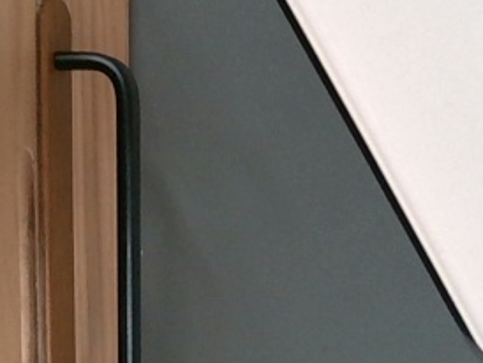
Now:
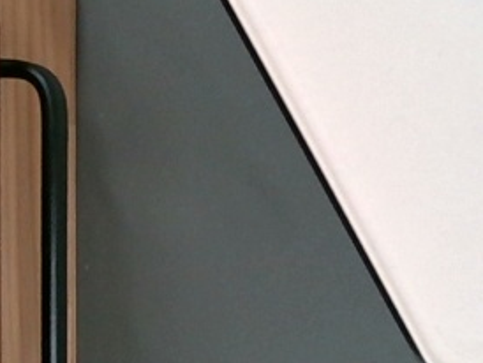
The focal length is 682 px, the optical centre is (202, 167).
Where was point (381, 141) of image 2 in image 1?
[431, 127]
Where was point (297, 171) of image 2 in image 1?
[347, 157]
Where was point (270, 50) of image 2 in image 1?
[321, 39]
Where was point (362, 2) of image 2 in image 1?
out of view
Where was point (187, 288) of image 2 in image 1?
[240, 272]
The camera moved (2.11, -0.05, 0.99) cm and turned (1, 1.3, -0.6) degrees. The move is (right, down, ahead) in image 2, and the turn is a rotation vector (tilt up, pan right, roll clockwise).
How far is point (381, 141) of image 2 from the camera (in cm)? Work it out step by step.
Same point in image 1: (431, 127)
Lens distortion: small
With the camera's turn undone = (431, 127) rotated by (-1, -1.3, 0.6) degrees = (414, 141)
Parallax in x = 414 - 381 = 33 px
Pixels from centre = 414 - 202 = 212 px
Depth = (focal length × move right - pixels from centre × move ahead) / parallax = (682 × 2.11 - 212 × 0.99) / 33 = (1439.02 - 209.88) / 33 = 1229.14 / 33 = 37.2 cm
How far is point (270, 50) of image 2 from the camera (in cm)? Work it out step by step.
Same point in image 1: (321, 39)
Lens distortion: small
With the camera's turn undone = (321, 39) rotated by (-1, -1.3, 0.6) degrees = (306, 53)
Parallax in x = 306 - 270 = 36 px
Pixels from centre = 306 - 202 = 104 px
Depth = (focal length × move right - pixels from centre × move ahead) / parallax = (682 × 2.11 - 104 × 0.99) / 36 = (1439.02 - 102.96) / 36 = 1336.06 / 36 = 37.1 cm
